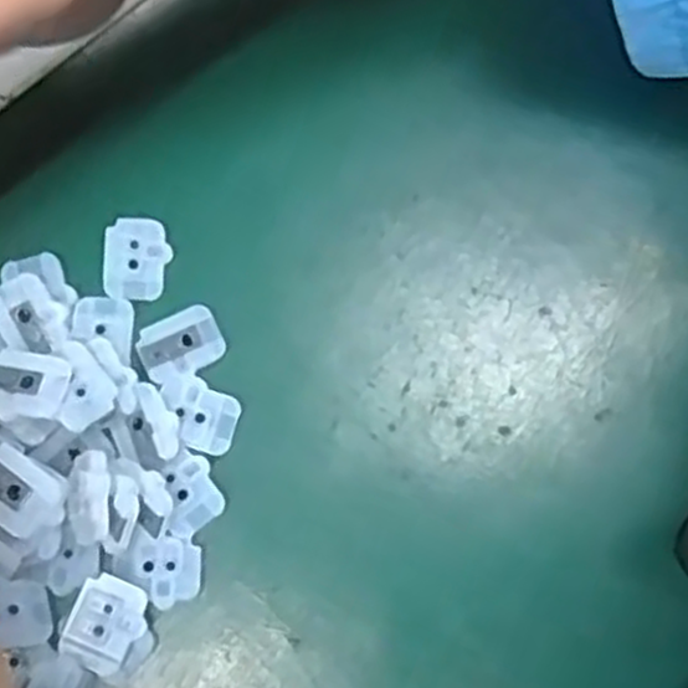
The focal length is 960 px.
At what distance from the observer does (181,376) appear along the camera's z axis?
245mm

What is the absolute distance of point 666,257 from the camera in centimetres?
26.7

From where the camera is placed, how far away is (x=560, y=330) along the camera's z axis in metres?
0.26

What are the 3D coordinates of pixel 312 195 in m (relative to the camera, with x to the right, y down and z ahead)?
(-0.009, -0.040, 0.262)

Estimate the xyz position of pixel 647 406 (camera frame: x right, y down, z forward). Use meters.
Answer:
(0.079, 0.016, 0.256)

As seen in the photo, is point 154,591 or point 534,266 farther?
point 534,266

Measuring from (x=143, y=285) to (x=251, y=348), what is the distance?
33mm

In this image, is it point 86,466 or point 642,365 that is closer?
point 86,466

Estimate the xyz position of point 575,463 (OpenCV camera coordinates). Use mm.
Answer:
(60, 31, 251)

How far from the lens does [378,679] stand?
0.23 meters

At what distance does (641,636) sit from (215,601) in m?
0.11

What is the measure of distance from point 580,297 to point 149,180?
4.75 inches

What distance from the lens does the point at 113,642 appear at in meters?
0.22

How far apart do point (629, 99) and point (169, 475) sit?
164mm

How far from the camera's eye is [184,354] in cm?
24.7

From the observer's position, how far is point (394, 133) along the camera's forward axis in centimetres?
26.7

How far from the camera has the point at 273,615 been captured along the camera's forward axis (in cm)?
23.7

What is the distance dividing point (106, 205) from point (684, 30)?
15.4 centimetres

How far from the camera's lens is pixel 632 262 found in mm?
265

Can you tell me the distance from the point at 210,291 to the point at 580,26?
12.6cm

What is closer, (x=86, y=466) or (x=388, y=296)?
(x=86, y=466)
